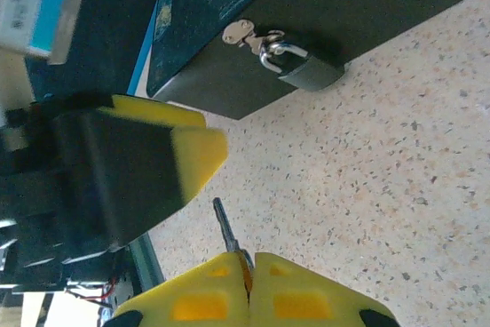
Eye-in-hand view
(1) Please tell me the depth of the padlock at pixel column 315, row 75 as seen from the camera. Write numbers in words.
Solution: twenty-two centimetres
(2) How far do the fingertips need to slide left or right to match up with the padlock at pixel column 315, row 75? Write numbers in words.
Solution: right four centimetres
